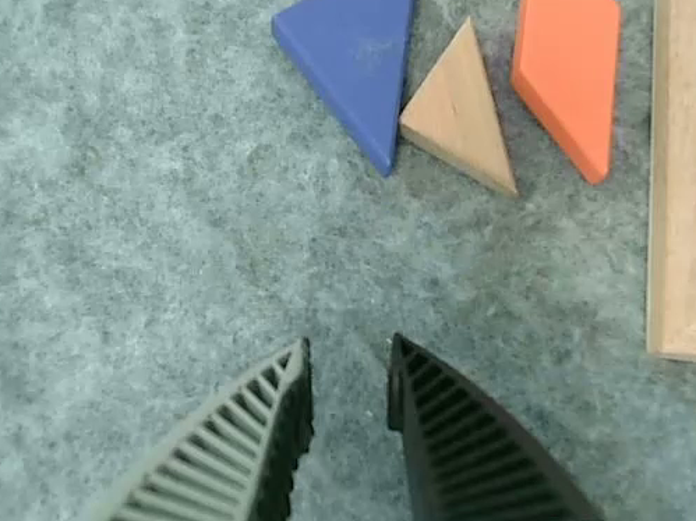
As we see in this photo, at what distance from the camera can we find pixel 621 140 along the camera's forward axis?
0.535 ft

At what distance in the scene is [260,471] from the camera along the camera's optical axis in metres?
0.092

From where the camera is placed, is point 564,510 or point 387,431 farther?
point 387,431

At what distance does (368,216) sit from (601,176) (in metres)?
0.058

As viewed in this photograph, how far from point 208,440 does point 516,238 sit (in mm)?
92

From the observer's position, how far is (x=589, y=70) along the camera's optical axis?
15.6 centimetres

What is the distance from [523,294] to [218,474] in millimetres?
89

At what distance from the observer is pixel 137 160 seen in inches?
6.44

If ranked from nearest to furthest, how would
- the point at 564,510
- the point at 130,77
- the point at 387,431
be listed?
the point at 564,510, the point at 387,431, the point at 130,77

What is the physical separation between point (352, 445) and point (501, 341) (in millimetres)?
43

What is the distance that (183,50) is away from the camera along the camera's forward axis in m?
0.171

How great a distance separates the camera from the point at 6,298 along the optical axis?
0.510 feet

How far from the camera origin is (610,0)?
0.162 metres

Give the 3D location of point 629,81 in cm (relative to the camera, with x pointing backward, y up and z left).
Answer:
(-16.7, 4.8, -7.5)

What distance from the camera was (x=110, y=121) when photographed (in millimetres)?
166

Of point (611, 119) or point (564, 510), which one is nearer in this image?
point (564, 510)

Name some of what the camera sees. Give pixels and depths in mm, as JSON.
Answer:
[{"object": "orange parallelogram", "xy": [566, 49], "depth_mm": 156}, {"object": "blue triangle", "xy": [360, 43], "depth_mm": 160}]

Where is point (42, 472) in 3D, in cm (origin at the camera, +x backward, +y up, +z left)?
(-14.5, -4.8, 6.9)
